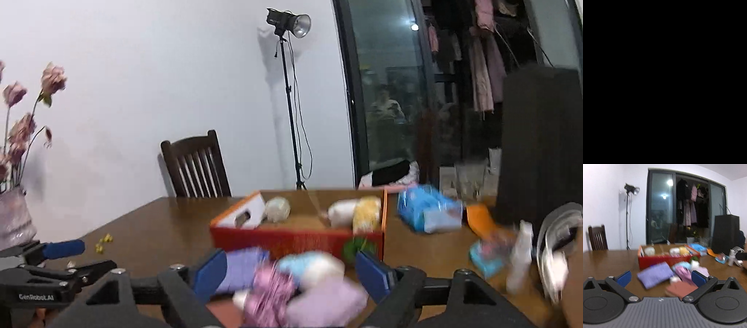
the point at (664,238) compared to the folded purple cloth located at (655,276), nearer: folded purple cloth located at (655,276)
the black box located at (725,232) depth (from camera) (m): 0.589
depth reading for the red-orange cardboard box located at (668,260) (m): 0.438
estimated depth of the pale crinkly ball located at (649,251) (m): 0.576
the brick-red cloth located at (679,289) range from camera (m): 0.259
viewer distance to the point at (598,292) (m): 0.055
